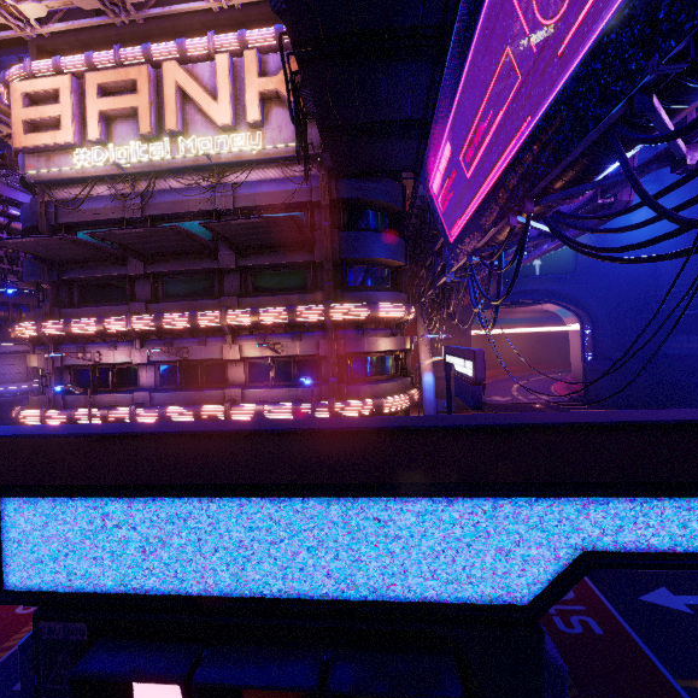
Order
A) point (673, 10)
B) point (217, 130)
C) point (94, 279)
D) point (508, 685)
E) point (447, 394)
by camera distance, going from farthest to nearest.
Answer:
point (94, 279) > point (217, 130) > point (447, 394) > point (673, 10) > point (508, 685)

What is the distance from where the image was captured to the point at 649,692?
8701 millimetres

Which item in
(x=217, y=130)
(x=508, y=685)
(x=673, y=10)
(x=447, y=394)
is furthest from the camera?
(x=217, y=130)

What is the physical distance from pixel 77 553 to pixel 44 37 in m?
32.0

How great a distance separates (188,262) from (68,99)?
378 inches

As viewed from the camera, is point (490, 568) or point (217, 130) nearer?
point (490, 568)

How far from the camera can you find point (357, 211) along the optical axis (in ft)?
65.3

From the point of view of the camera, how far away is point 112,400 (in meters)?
20.3

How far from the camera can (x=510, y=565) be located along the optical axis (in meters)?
1.81

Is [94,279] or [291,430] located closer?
[291,430]

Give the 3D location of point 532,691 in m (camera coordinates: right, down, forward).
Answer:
(0.80, 1.50, 1.77)

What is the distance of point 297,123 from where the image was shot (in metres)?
10.7

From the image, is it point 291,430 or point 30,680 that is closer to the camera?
point 291,430

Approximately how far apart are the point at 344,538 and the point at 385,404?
17350 mm

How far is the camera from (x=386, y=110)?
13.4 meters

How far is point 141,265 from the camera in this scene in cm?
1983

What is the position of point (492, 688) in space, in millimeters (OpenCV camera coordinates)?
(634, 1510, 1784)

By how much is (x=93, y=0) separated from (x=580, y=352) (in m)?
51.4

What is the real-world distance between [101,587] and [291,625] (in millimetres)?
1009

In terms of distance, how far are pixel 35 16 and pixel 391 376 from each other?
24534 millimetres

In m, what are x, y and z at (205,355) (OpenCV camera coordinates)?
(-7.48, 0.29, 19.81)

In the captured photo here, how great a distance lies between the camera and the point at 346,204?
19548 millimetres

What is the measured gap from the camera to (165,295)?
20641mm
